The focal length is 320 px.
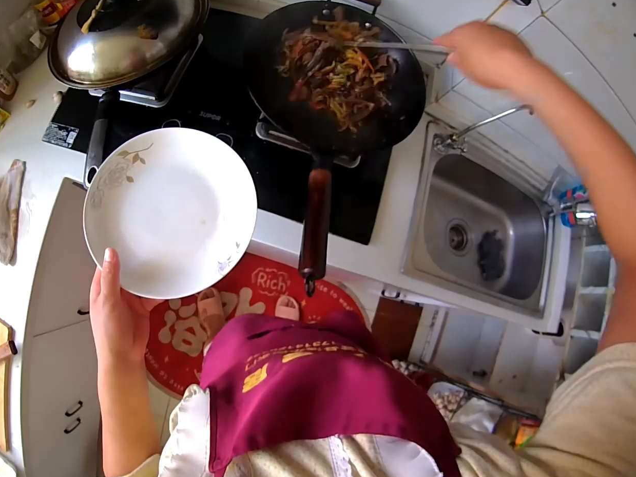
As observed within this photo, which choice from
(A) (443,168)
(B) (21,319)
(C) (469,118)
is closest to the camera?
(B) (21,319)

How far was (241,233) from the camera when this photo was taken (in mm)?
342

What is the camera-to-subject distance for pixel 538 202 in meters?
0.757

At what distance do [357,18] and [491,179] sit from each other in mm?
569

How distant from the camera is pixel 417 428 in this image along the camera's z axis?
212 millimetres

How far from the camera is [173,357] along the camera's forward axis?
3.918ft

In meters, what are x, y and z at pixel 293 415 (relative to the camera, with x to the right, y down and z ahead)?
(-0.019, 0.152, 0.240)

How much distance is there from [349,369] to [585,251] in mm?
906

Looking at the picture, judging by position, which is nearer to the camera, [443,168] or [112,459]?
[112,459]

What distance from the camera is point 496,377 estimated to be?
0.985 meters

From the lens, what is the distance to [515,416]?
2.224ft

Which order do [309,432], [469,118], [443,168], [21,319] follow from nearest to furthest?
1. [309,432]
2. [21,319]
3. [469,118]
4. [443,168]

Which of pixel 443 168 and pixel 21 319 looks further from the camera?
pixel 443 168

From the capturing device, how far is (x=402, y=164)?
65.2 centimetres

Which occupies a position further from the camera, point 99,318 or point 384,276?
point 384,276

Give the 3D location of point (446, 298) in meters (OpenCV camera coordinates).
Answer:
(0.295, 0.136, 0.671)

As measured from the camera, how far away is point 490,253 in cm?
85.6

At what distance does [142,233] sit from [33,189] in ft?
1.466

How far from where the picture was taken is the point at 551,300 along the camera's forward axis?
2.335 ft

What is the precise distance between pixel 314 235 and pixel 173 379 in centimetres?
113.9

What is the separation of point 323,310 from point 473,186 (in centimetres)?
83.3

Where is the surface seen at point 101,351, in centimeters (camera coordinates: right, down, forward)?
(-22.1, 11.7, 25.4)

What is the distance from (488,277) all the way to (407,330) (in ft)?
2.206
